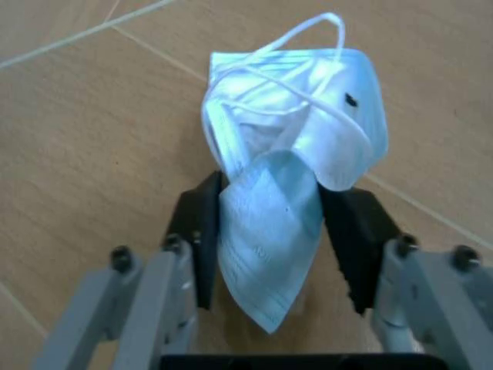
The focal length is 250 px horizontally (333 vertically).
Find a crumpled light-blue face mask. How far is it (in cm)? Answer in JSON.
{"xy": [285, 130], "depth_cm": 13.4}
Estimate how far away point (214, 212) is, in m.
0.111
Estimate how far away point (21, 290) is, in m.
0.153
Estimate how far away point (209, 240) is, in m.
0.099
